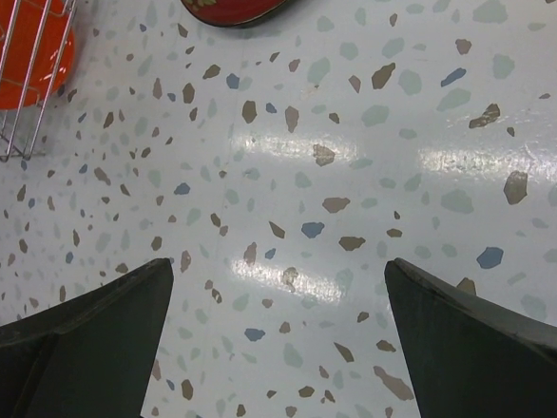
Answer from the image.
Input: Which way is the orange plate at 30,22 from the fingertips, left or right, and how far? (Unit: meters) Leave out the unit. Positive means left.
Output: +0.247
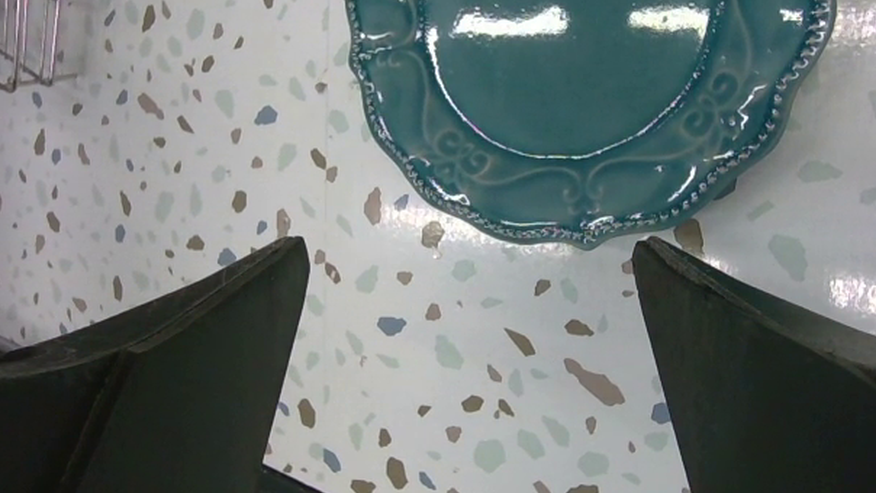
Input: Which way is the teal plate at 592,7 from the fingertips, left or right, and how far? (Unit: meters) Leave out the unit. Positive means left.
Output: -0.051
